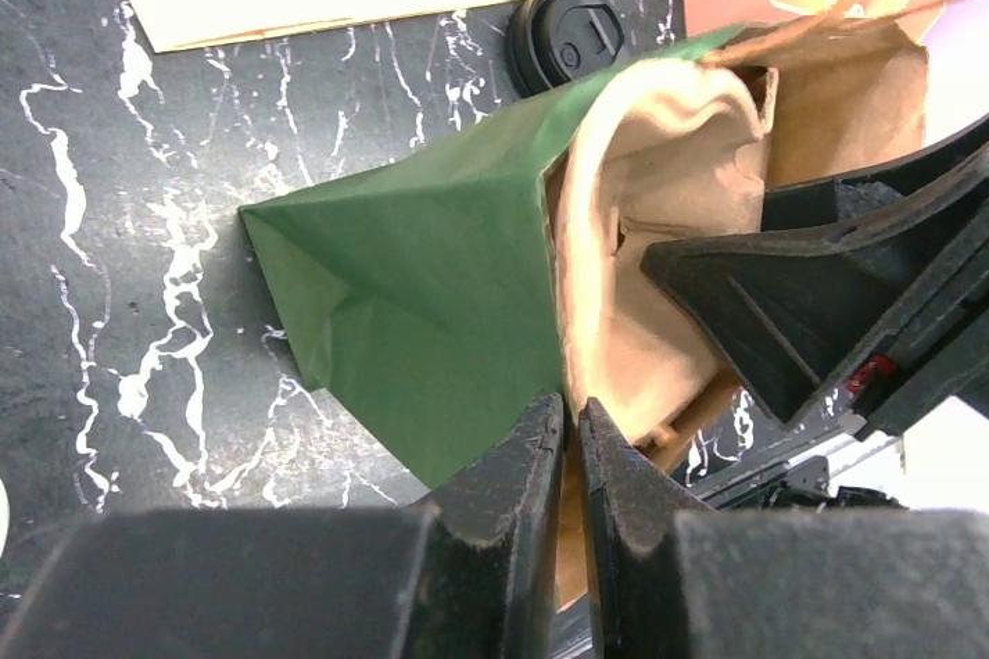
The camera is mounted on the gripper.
the paper bag @ (468, 301) separation from fingertips (centimetres) ... 5
the black lid along-axis distance ahead of gripper (centimetres) ... 33
